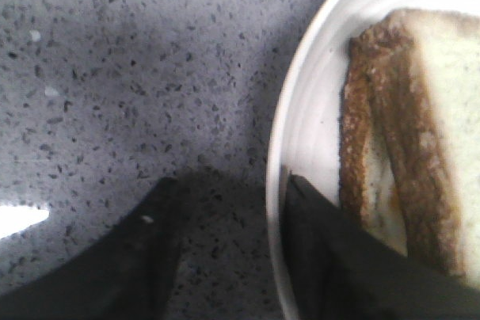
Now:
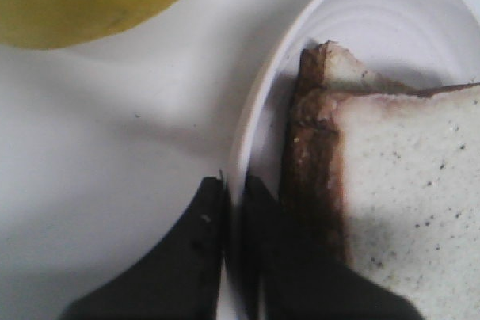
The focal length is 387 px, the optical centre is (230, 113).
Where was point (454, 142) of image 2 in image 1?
out of view
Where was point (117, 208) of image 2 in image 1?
out of view
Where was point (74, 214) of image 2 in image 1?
out of view
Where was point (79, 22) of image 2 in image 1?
out of view
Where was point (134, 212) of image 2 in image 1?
out of view
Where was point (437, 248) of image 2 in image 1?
out of view
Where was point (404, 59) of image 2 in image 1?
out of view
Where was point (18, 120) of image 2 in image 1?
out of view
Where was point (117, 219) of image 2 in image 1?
out of view
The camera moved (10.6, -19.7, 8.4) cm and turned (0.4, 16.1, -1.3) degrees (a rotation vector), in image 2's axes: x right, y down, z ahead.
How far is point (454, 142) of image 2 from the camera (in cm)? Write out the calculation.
In image 1: out of view, so can't triangulate
Depth ≈ 14.4 cm
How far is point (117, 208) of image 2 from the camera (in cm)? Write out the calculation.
In image 1: out of view, so can't triangulate
Depth ≈ 13.1 cm
